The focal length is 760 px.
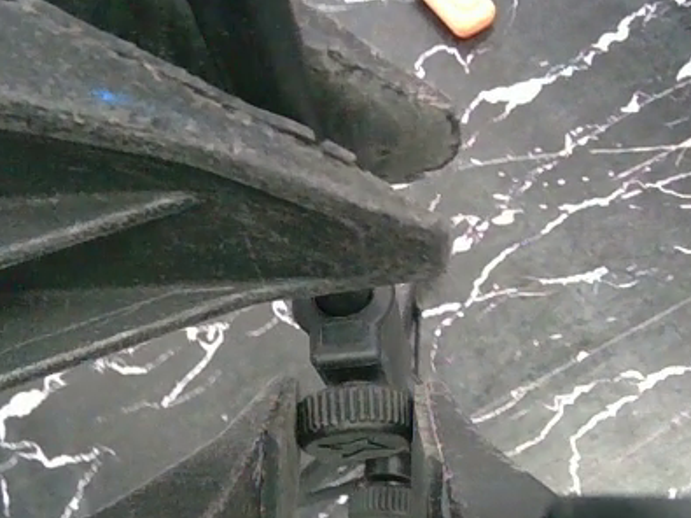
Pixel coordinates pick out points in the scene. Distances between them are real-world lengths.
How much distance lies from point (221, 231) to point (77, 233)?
16 millimetres

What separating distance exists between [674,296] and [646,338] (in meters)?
0.02

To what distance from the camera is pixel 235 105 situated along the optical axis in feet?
0.28

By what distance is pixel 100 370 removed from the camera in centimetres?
32.0

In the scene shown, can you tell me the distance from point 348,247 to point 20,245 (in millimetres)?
38

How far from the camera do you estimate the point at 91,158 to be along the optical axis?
8.3cm

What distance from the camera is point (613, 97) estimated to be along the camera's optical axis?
0.34 m

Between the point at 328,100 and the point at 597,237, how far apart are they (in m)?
0.24

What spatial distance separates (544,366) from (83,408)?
18.7cm

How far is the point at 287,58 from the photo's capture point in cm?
8.2

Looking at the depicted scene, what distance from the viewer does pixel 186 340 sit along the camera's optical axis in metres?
0.32

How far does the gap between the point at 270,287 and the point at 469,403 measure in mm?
197

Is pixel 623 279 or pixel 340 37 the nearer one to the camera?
pixel 340 37

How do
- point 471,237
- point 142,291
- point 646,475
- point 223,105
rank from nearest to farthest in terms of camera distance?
point 223,105 → point 142,291 → point 646,475 → point 471,237

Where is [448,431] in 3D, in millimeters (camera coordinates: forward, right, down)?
(110, 15, 25)

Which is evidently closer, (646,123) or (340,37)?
(340,37)

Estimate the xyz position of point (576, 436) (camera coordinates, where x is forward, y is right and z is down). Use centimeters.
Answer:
(27.3, 8.6, 6.6)

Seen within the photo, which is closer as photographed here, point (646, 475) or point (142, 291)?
point (142, 291)

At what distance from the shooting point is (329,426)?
5.15 inches

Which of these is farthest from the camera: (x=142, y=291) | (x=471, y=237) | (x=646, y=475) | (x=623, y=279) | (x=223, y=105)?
(x=471, y=237)

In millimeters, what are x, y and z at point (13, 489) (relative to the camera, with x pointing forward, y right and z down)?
(302, -130, 91)

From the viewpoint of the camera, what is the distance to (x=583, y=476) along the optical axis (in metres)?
0.27

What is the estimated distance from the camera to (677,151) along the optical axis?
0.33m
